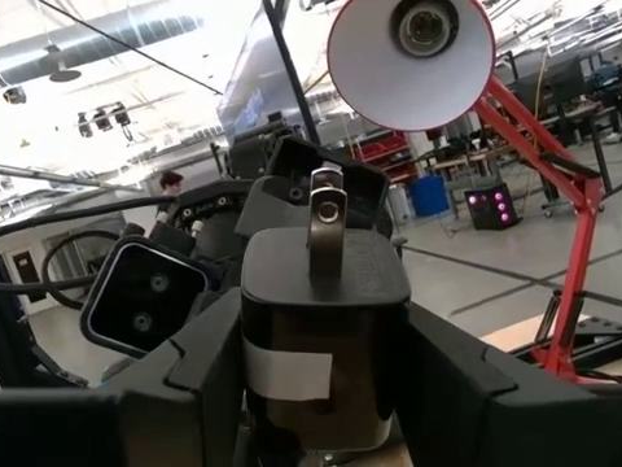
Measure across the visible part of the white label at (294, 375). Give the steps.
Real span ≈ 1.7 cm
Opposite edges: (244, 365), (329, 382)
Span in the image = sqrt((329 - 244)^2 + (382 - 365)^2) = 87 px
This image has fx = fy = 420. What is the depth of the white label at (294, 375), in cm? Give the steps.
Distance = focal length * real span / span in the image = 420 * 1.7 / 87 = 8.2 cm
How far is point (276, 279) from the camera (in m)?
0.083
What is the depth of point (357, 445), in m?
0.088
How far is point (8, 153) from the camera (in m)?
4.083
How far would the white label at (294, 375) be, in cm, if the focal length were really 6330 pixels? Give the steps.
Distance = focal length * real span / span in the image = 6330 * 1.7 / 87 = 123.7 cm
